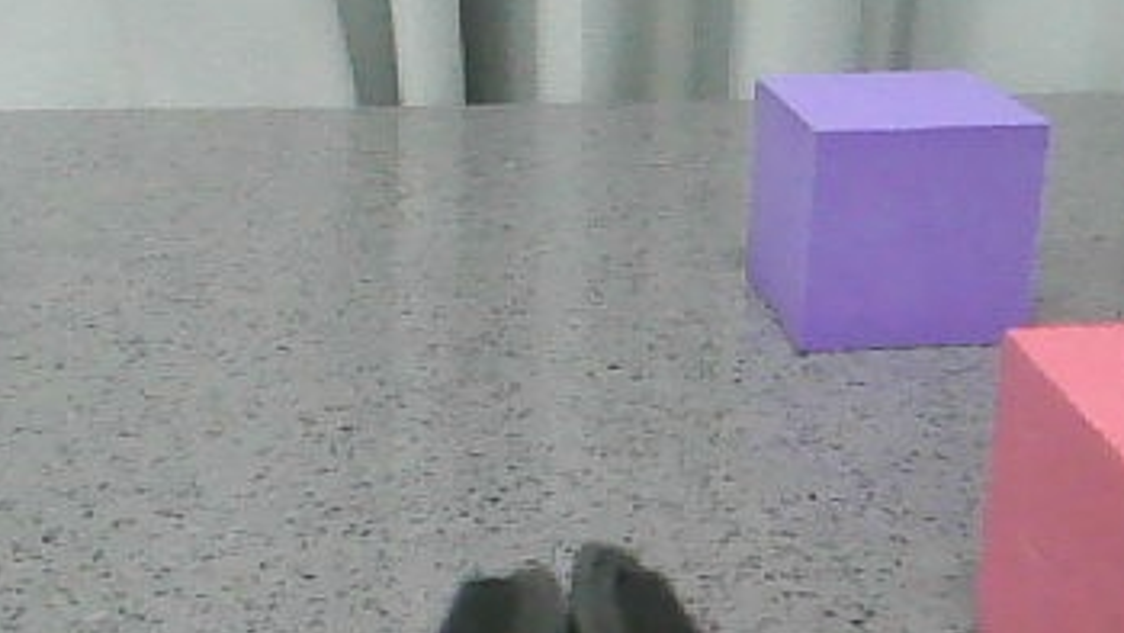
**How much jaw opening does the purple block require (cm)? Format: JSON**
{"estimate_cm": 7.8}

